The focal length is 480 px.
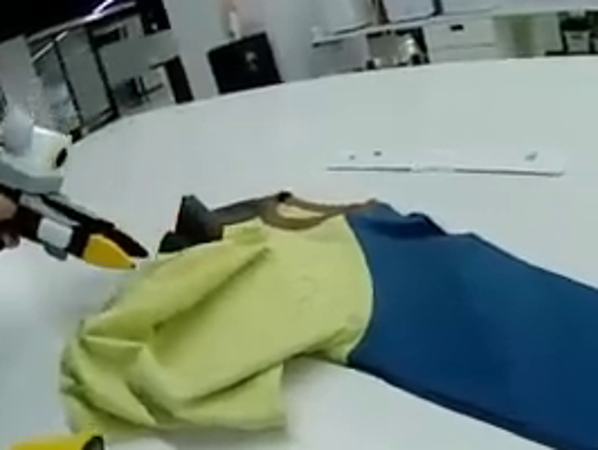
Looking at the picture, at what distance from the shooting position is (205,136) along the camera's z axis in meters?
0.979

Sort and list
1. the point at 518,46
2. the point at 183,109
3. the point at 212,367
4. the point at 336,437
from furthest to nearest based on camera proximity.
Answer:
the point at 518,46
the point at 183,109
the point at 212,367
the point at 336,437

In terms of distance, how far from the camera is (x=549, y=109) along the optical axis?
542 millimetres

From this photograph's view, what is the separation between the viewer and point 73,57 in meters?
4.997

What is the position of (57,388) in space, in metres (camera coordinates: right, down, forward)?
(-0.205, 0.135, 0.344)

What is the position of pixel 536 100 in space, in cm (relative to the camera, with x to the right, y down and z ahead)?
(32.8, -17.6, 58.5)

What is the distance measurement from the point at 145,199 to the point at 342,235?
0.417 m

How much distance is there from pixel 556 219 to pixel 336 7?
8.320ft

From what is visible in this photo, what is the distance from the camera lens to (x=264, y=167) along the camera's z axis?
663 millimetres

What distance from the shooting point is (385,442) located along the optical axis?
0.220m

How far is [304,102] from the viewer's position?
0.977m

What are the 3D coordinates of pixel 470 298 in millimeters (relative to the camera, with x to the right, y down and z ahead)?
(111, 48, 290)

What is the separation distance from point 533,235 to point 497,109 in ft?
1.089

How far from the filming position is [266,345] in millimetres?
288

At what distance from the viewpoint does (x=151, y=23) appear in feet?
10.919

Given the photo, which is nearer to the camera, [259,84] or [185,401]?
[185,401]

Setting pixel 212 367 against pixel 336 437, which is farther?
pixel 212 367

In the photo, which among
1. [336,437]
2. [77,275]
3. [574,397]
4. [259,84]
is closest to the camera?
[574,397]

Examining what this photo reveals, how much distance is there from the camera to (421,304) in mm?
303

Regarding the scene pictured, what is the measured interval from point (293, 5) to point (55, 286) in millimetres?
2680

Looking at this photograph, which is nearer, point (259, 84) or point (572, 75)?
point (572, 75)

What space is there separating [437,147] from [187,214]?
0.971 ft

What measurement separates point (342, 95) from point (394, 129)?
1.081 feet
